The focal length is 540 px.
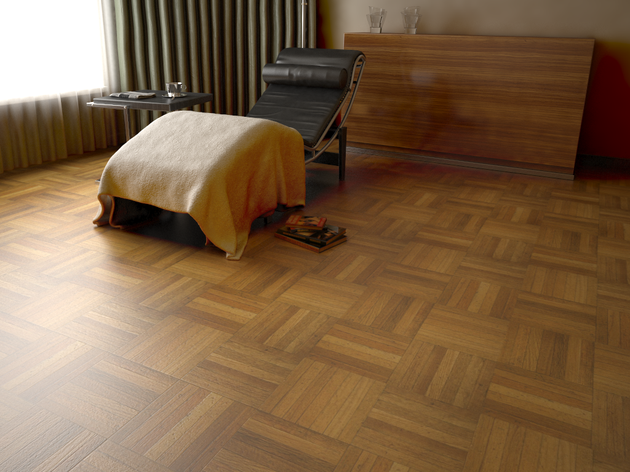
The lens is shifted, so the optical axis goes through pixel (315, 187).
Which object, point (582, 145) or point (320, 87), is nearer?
point (320, 87)

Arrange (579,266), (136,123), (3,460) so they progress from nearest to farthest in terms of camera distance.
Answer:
1. (3,460)
2. (579,266)
3. (136,123)

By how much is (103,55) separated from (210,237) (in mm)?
2311

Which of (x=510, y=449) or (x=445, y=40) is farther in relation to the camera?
(x=445, y=40)

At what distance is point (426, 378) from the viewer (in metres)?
1.55

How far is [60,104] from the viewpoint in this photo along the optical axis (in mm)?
3655

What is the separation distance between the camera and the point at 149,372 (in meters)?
1.56

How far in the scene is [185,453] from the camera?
1.27 m

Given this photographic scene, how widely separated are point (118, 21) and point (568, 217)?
10.7ft

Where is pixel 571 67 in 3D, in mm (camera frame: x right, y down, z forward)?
(1609, -748, 3403)

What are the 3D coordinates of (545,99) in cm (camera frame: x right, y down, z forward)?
(149, -57, 352)

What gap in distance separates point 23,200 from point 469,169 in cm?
281

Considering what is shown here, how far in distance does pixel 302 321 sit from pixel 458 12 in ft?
9.95

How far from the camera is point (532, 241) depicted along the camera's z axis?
2553 millimetres

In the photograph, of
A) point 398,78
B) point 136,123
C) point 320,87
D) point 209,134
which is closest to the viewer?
point 209,134

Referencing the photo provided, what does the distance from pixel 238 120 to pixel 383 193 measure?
1.05 metres

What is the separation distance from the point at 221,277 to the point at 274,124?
0.87 m

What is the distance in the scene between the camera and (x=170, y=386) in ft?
4.91

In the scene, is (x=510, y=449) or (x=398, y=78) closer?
(x=510, y=449)

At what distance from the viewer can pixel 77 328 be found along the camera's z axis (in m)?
1.77

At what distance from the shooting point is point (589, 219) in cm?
286

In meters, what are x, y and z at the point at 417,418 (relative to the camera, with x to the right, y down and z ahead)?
(0.26, 0.59, 1.39)

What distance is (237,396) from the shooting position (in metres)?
1.46
